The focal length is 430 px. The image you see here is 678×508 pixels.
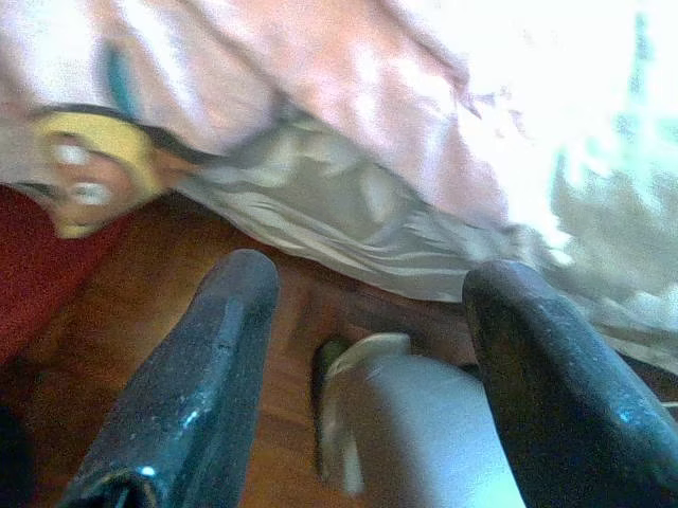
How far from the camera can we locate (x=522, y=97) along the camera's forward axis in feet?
0.615

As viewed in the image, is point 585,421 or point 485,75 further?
point 485,75

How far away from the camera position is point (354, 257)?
1.097 feet

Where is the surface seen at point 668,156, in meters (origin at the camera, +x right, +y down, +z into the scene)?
(0.174, -0.051, 0.219)

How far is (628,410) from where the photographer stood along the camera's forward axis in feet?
0.182

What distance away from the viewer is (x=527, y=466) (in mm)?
72

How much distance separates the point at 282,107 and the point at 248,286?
13.2 centimetres

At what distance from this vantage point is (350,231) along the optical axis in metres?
0.289

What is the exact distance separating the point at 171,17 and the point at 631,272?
10.90 inches

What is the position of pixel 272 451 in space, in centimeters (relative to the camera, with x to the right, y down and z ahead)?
(-9.3, 28.2, 59.9)

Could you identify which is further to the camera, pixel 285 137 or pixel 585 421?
pixel 285 137

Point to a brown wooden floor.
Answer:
(160,287)

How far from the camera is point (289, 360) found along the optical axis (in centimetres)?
61.9

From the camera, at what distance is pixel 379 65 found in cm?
17.0

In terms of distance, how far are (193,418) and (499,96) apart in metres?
0.178

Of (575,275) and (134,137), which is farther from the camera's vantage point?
(575,275)

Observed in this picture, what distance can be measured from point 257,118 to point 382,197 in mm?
81

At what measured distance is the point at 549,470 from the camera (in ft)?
0.215
